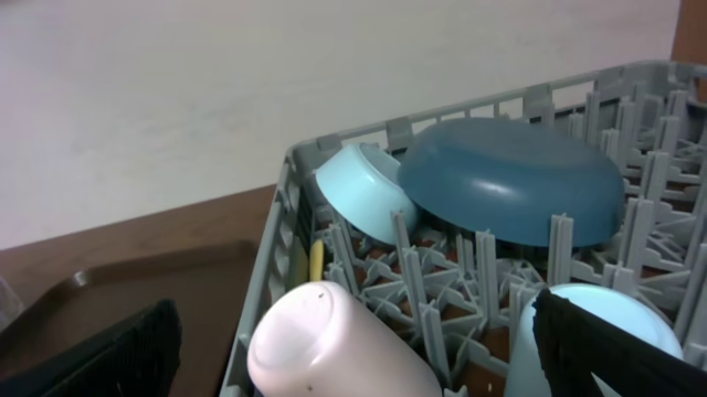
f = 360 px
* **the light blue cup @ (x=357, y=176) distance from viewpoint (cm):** 33.2
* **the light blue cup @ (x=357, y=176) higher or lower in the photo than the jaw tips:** higher
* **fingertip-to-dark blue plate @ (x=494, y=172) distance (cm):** 22.1
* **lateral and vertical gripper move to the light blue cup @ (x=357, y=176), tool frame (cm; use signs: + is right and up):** 0.5, -5.0
